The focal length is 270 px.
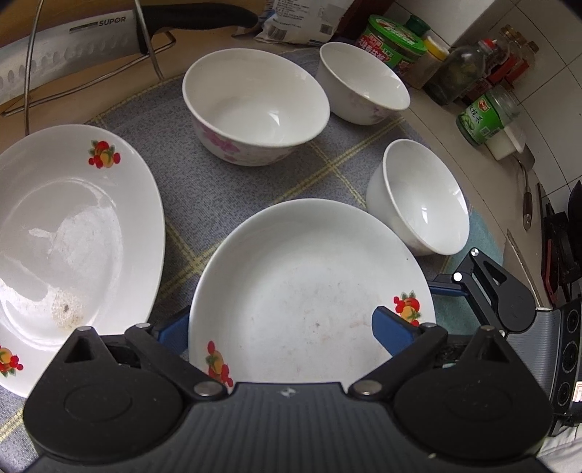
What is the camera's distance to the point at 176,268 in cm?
16.7

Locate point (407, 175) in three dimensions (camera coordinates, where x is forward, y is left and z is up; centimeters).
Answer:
(24.2, -11.7, 6.8)

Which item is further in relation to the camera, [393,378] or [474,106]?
[474,106]

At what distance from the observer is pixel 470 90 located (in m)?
0.412

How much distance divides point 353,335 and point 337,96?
0.704ft

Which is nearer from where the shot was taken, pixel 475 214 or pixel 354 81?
pixel 354 81

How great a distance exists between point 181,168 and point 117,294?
0.344ft

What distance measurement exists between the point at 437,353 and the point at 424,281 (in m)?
0.118

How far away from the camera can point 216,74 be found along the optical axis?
179 mm

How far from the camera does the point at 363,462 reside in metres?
0.037

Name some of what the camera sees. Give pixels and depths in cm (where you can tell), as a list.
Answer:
- large pink-flowered bowl (255, 106): 21.8 cm
- wire rack (28, 72)
- plain bowl (422, 204): 25.0 cm
- small bowl (364, 84): 27.8 cm

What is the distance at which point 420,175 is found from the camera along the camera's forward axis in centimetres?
24.1

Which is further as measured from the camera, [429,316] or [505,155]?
[505,155]

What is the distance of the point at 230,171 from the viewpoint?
0.664 feet

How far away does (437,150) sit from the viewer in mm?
332

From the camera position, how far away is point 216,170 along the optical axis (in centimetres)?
19.9

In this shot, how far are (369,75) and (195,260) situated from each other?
0.932ft

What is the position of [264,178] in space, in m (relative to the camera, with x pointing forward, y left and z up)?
(0.211, 0.018, 0.053)
